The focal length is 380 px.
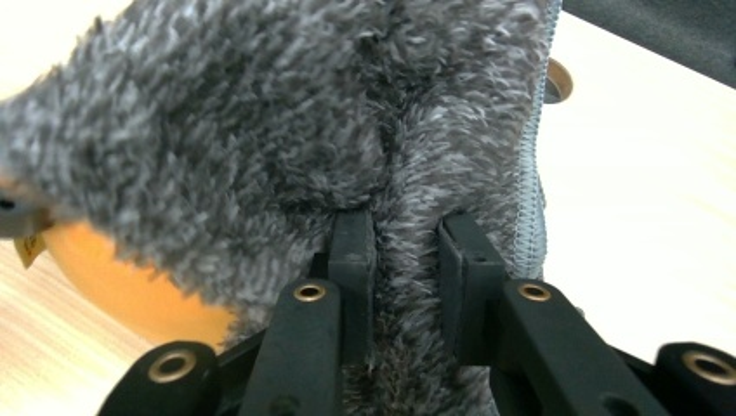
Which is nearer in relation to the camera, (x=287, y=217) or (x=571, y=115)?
(x=287, y=217)

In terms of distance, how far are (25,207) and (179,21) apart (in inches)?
1.99

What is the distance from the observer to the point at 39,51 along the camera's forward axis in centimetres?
26.0

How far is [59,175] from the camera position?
70mm

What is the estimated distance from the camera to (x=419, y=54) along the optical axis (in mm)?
83

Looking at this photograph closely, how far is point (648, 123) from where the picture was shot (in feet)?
0.927

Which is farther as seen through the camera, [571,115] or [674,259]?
[571,115]

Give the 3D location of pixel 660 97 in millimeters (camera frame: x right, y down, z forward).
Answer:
(230, -86, 294)

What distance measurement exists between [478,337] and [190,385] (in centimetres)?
5.4

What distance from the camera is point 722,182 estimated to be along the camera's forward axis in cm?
26.6

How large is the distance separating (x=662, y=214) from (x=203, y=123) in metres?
0.292

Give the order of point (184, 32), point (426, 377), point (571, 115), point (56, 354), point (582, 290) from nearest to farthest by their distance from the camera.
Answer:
point (184, 32), point (426, 377), point (56, 354), point (582, 290), point (571, 115)

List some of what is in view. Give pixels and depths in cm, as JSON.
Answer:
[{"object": "grey furry cover", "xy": [287, 130], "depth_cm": 8.1}]

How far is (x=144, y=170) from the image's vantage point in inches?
2.84

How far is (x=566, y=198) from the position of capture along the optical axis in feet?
0.817

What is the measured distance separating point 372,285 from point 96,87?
65 mm

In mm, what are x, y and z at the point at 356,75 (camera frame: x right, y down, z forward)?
(-2, -28, 79)

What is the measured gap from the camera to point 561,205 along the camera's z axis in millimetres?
247
